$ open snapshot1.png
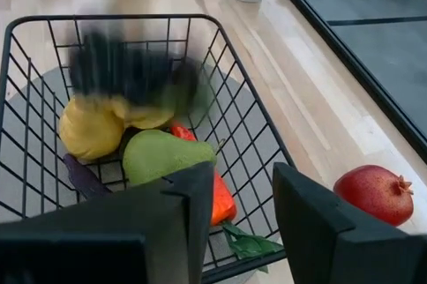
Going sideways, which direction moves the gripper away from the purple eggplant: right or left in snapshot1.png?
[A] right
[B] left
[A]
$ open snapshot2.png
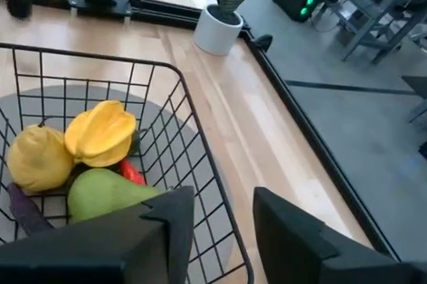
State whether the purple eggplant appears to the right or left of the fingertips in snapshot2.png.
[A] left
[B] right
[A]
